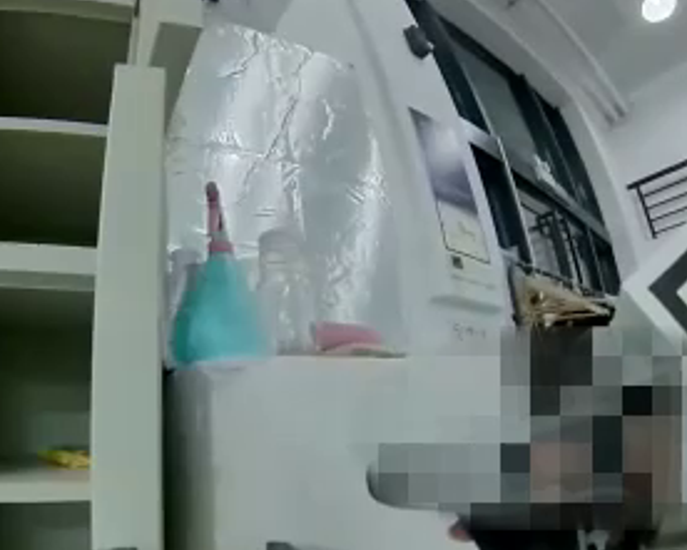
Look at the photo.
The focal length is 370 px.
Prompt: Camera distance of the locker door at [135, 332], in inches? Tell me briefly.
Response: About 3.8 inches.

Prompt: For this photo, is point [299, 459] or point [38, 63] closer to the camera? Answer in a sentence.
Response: Point [299, 459] is nearer.

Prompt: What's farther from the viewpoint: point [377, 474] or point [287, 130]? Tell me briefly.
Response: Probably point [287, 130].

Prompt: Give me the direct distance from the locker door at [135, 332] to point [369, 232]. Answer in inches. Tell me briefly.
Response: About 24.1 inches, straight-line.

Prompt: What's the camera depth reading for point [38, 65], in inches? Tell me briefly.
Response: About 18.5 inches.

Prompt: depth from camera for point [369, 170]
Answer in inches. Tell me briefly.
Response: Estimated at 29.9 inches.

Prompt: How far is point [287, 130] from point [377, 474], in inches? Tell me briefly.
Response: Roughly 24.3 inches.

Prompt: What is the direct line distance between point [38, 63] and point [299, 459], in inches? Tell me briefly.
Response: Close to 28.0 inches.

